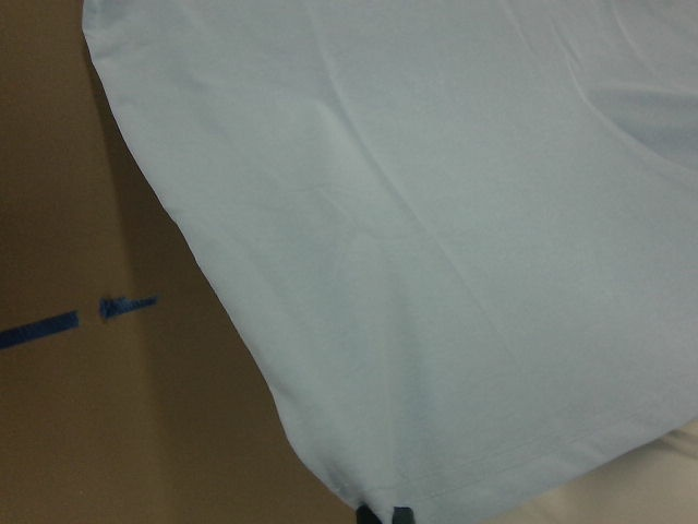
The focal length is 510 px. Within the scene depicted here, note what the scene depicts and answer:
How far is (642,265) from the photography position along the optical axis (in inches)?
13.71

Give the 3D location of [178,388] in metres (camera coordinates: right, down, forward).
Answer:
(-0.109, 0.079, 0.324)

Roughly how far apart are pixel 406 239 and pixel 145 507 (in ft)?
0.776

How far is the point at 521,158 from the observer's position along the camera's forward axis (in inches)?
14.12

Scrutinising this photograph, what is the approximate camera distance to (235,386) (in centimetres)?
33.1

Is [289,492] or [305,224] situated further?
[289,492]

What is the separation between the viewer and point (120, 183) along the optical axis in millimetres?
315

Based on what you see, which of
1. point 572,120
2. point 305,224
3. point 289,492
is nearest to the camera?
point 305,224

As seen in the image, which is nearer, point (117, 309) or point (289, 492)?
point (117, 309)

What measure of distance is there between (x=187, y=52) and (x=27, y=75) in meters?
0.094

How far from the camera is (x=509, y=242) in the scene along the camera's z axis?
33.6 centimetres

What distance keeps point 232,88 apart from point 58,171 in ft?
0.387

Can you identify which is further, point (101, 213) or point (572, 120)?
point (572, 120)

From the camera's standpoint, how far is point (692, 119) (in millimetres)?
380

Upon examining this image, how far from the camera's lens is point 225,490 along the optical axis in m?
0.331

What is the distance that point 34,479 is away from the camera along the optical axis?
0.307 metres

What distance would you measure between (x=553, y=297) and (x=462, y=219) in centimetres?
7.6

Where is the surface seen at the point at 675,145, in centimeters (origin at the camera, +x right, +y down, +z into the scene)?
(24.4, -8.9, 37.9)

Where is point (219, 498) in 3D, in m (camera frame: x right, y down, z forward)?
(-0.085, 0.152, 0.330)

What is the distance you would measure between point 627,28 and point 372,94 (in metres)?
0.210

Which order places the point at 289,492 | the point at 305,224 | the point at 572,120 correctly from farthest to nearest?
the point at 572,120 > the point at 289,492 > the point at 305,224

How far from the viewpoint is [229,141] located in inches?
12.60

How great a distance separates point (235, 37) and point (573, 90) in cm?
24.5
